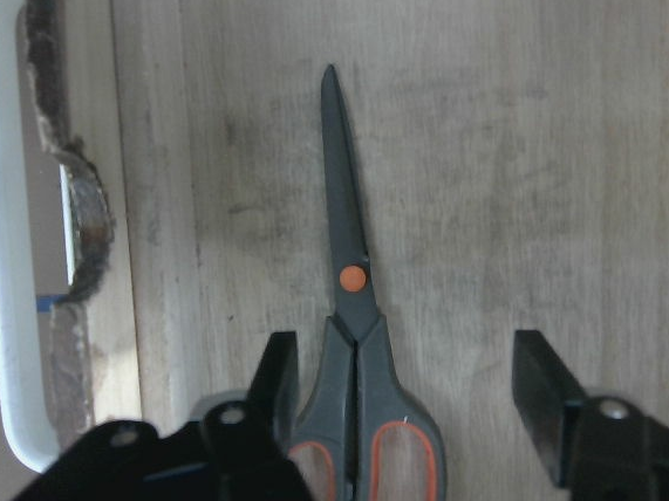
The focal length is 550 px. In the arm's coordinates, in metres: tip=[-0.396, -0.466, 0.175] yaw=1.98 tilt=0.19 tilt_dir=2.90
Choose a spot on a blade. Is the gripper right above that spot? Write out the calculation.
Blade: pixel (354, 307)
Going straight down, the gripper lands at: (386, 313)
Offset right in the image ≈ -0.013 m
Offset up in the image ≈ 0.003 m
Image right, in the arm's axes = (cos(yaw), sin(yaw)) = (cos(1.98), sin(1.98)) = (-0.398, 0.917)
Image up, in the arm's axes = (-sin(yaw), cos(yaw)) = (-0.917, -0.398)
Move = offset right · image right + offset up · image up = -0.013 · (-0.398, 0.917) + 0.003 · (-0.917, -0.398) = (0.002, -0.013) m
New position = tip + move = (-0.396, -0.466) + (0.002, -0.013) = (-0.394, -0.479) m
Distance to move = √(0.002² + (-0.013)²) = 0.013 m
Lined up (within 0.02 m)? 0.013 < 0.02, so yes
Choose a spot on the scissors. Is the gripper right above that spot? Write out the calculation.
Scissors: pixel (360, 400)
Going straight down, the gripper lands at: (386, 313)
Offset right in the image ≈ -0.012 m
Offset up in the image ≈ -0.032 m
Image right, in the arm's axes = (cos(yaw), sin(yaw)) = (cos(1.98), sin(1.98)) = (-0.398, 0.917)
Image up, in the arm's axes = (-sin(yaw), cos(yaw)) = (-0.917, -0.398)
Move = offset right · image right + offset up · image up = -0.012 · (-0.398, 0.917) + (-0.032) · (-0.917, -0.398) = (0.034, 0.002) m
New position = tip + move = (-0.396, -0.466) + (0.034, 0.002) = (-0.362, -0.464) m
Distance to move = √(0.034² + 0.002²) = 0.034 m
Lined up (within 0.02 m)? 0.034 ≥ 0.02, so no
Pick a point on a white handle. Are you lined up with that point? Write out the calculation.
White handle: pixel (28, 431)
Going straight down, the gripper lands at: (386, 313)
Offset right in the image ≈ -0.120 m
Offset up in the image ≈ -0.029 m
Image right, in the arm's axes = (cos(yaw), sin(yaw)) = (cos(1.98), sin(1.98)) = (-0.398, 0.917)
Image up, in the arm's axes = (-sin(yaw), cos(yaw)) = (-0.917, -0.398)
Move = offset right · image right + offset up · image up = -0.120 · (-0.398, 0.917) + (-0.029) · (-0.917, -0.398) = (0.074, -0.098) m
New position = tip + move = (-0.396, -0.466) + (0.074, -0.098) = (-0.322, -0.564) m
Distance to move = √(0.074² + (-0.098)²) = 0.123 m
Lined up (within 0.02 m)? 0.123 ≥ 0.02, so no
